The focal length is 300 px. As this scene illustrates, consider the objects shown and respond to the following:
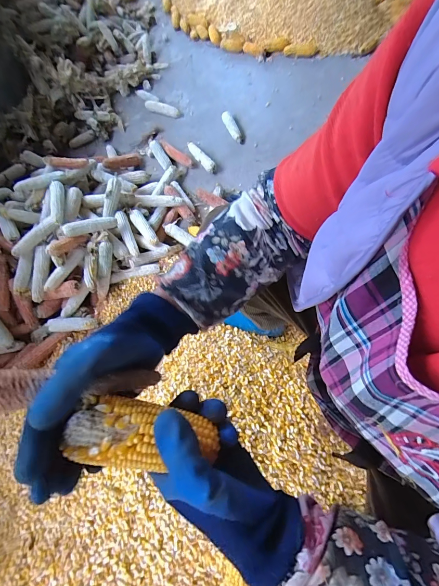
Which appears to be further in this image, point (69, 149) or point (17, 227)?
point (69, 149)

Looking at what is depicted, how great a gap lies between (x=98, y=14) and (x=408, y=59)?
2251 millimetres

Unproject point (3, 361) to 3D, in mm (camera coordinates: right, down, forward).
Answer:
(-638, 204, 882)

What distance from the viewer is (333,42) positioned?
1.528 meters

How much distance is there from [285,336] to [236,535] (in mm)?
633

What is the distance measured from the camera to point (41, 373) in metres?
0.256

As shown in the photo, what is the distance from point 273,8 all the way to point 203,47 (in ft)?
1.391

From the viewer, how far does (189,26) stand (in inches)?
73.10

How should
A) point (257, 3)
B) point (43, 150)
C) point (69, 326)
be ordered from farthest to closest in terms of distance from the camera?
point (257, 3) > point (43, 150) > point (69, 326)

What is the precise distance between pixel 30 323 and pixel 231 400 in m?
0.682

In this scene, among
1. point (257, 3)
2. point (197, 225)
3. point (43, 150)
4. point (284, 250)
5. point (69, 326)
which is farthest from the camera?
point (257, 3)

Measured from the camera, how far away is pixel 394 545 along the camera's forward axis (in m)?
0.241

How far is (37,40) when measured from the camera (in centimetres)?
150.2

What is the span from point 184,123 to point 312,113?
0.584 meters

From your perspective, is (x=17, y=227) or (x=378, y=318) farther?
(x=17, y=227)

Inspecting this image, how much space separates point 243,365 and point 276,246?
1.426 feet

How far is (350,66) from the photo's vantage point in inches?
57.31

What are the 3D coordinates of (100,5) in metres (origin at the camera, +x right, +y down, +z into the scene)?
(-0.703, -1.693, 1.757)

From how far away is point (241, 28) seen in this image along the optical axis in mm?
1673

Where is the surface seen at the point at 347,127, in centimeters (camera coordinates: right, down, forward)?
(9.9, -12.8, 23.2)

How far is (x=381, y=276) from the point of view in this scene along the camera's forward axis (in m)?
0.184

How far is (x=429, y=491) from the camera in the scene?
0.204 m

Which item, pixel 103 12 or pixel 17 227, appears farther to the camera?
pixel 103 12
